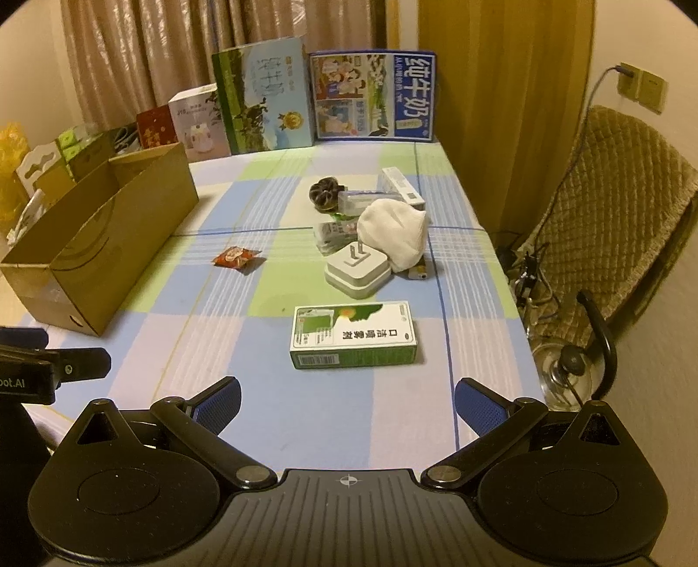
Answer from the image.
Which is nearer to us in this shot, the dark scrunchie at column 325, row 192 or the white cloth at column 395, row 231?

the white cloth

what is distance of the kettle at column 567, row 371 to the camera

42.3 cm

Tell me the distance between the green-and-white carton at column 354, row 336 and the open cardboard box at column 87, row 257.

34.5 cm

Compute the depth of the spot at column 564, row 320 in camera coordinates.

74.5 cm

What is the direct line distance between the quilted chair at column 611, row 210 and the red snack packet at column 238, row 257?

79.8 cm

